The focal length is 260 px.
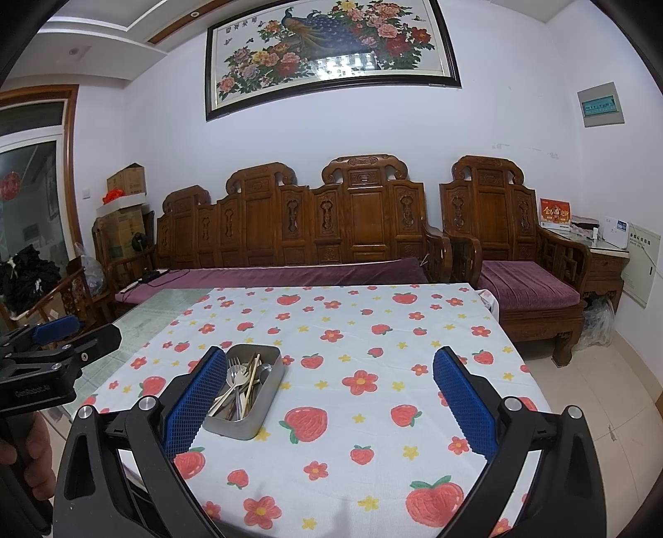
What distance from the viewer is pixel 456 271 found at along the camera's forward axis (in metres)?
1.10

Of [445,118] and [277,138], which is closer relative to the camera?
[445,118]

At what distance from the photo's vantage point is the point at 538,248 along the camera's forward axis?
3.974ft

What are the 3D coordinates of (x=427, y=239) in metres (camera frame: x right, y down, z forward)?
(0.528, -0.214, 1.307)

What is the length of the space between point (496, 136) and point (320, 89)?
3.862 feet

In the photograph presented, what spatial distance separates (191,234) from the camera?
1759 millimetres

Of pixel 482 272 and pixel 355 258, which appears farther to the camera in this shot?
pixel 355 258

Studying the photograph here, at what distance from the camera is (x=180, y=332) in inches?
27.09

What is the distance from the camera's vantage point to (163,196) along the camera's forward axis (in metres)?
1.80

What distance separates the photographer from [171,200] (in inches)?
69.38

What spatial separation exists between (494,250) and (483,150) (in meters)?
0.64

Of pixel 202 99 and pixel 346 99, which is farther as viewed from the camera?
pixel 202 99

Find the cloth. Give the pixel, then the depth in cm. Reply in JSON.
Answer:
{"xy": [373, 331], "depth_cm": 63.1}

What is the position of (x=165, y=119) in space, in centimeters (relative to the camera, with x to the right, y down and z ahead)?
(-144.8, -139.9, 155.9)

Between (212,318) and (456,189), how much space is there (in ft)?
4.77

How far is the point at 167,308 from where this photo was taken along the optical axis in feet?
2.86

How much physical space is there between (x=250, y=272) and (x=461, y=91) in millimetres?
1808

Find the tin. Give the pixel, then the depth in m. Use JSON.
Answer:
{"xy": [249, 422], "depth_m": 0.343}

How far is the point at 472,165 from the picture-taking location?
4.190 feet
